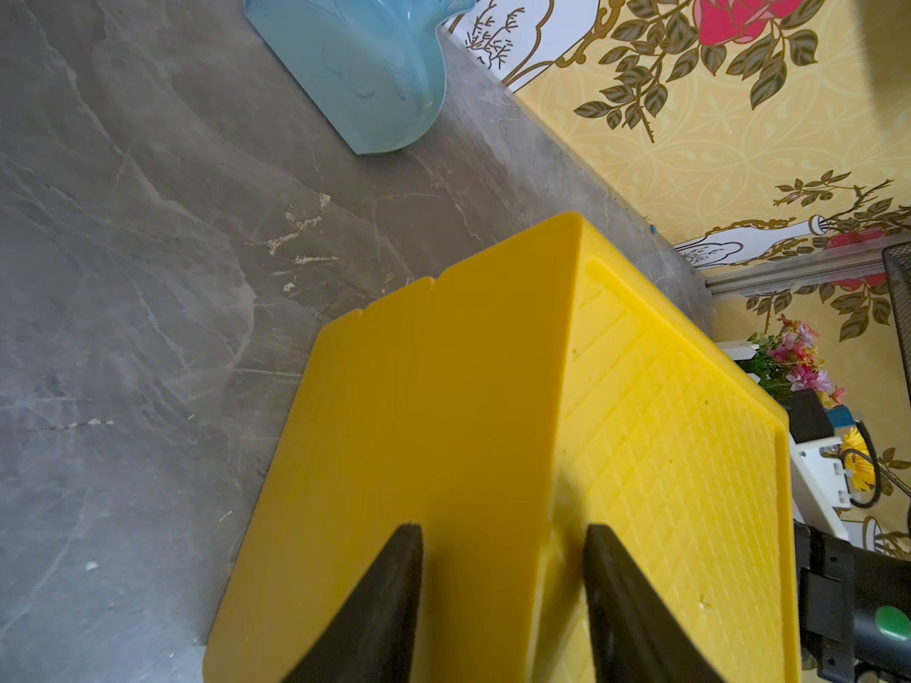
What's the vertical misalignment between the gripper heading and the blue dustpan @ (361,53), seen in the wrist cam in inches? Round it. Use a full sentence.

In the eye-in-hand camera, the up/down gap between the gripper's aim and the blue dustpan @ (361,53) is 5 inches up.

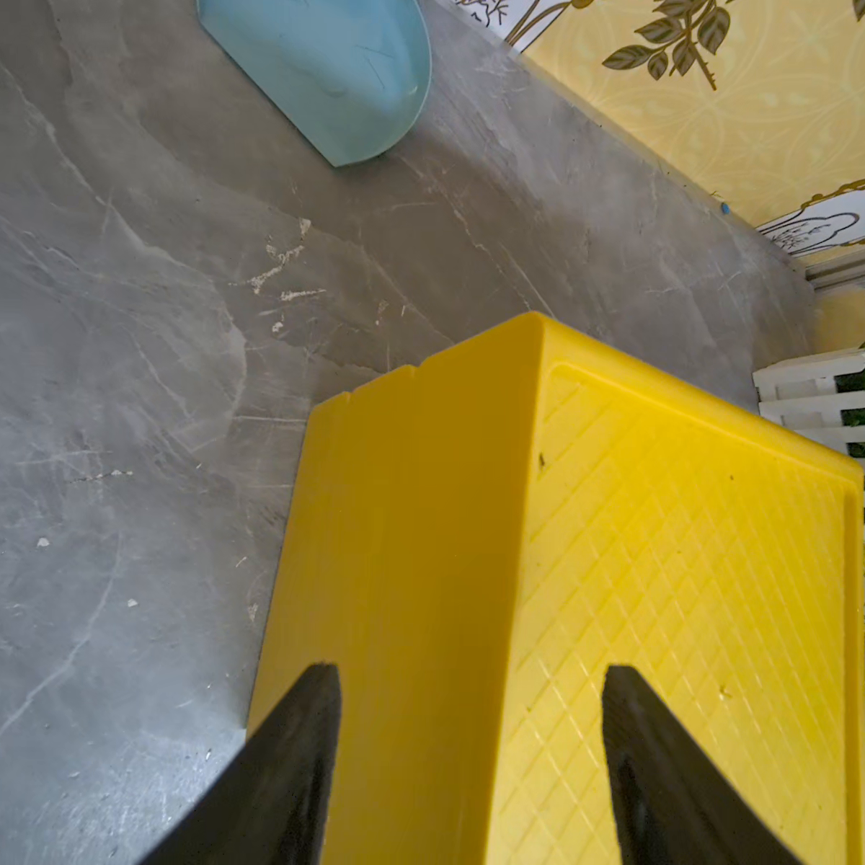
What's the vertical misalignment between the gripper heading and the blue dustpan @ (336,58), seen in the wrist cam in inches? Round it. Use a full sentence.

In the eye-in-hand camera, the up/down gap between the gripper's aim and the blue dustpan @ (336,58) is 6 inches up.

